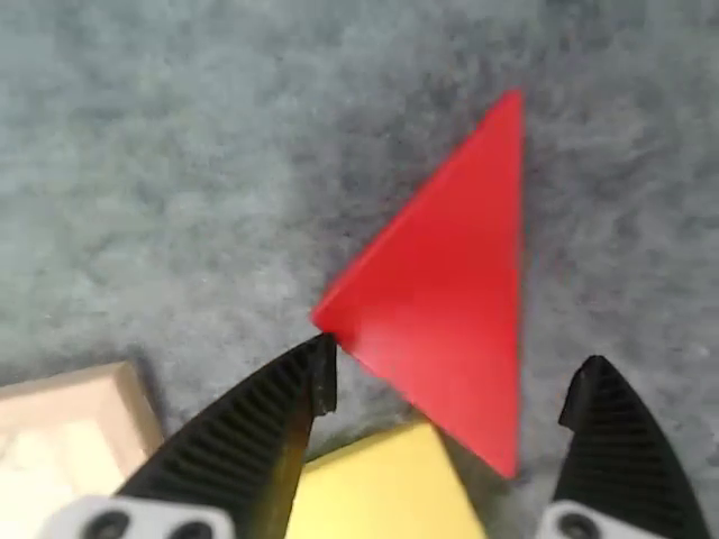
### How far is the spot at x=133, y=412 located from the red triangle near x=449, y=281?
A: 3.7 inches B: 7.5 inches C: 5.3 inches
A

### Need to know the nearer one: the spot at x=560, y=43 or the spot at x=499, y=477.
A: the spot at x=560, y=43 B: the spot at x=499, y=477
A

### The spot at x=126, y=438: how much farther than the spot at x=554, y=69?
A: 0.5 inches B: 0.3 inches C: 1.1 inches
C

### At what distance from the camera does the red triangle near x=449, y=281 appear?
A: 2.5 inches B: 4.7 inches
B

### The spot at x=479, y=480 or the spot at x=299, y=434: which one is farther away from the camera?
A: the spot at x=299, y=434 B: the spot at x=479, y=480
B

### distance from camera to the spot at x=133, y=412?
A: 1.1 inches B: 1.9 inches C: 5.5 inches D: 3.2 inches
C

